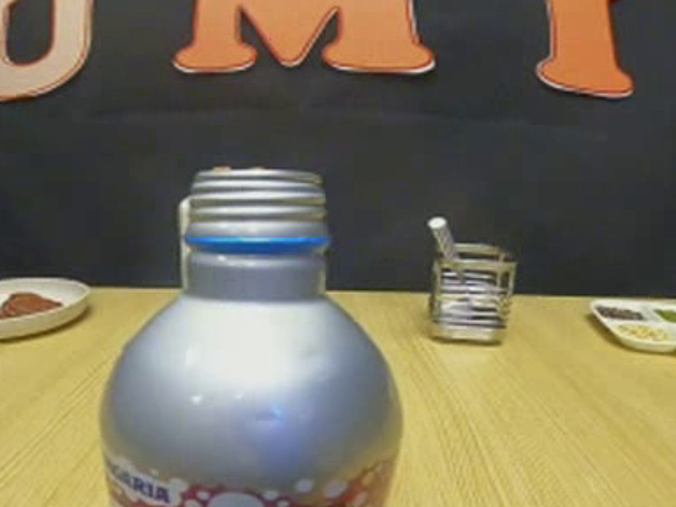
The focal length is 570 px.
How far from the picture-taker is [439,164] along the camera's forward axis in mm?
795

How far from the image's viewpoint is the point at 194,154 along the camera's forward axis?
2.659ft

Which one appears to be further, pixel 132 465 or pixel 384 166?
pixel 384 166

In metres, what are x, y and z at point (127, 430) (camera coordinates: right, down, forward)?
(-0.040, 0.039, 0.100)

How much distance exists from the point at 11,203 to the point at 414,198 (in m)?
0.651

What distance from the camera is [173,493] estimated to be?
0.096 meters

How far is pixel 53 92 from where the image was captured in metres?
0.805

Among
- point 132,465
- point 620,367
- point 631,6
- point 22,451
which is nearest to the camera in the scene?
point 132,465

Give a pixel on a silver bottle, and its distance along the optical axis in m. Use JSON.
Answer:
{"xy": [250, 414], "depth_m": 0.097}

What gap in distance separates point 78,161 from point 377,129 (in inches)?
18.22

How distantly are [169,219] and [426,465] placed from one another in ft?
2.063

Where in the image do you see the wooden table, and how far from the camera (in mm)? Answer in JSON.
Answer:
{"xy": [636, 504], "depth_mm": 269}

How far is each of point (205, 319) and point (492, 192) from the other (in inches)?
29.24

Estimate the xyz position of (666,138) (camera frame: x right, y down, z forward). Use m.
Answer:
(0.527, -0.222, 0.767)

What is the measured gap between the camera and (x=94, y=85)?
31.56 inches

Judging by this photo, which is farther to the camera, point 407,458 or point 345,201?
point 345,201

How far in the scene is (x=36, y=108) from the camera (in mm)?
810

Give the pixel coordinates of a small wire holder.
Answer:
(474, 291)

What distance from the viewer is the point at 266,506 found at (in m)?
0.096

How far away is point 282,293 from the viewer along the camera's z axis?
0.362 feet
